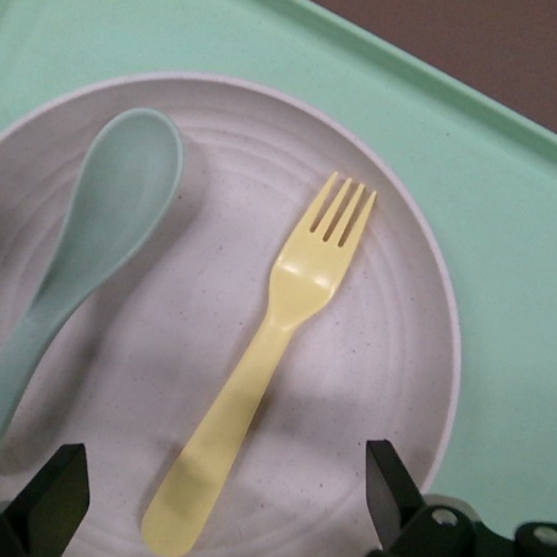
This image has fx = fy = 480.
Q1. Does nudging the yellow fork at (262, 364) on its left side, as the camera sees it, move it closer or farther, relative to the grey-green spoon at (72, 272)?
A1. farther

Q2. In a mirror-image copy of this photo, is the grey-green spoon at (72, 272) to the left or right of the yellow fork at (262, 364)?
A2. right

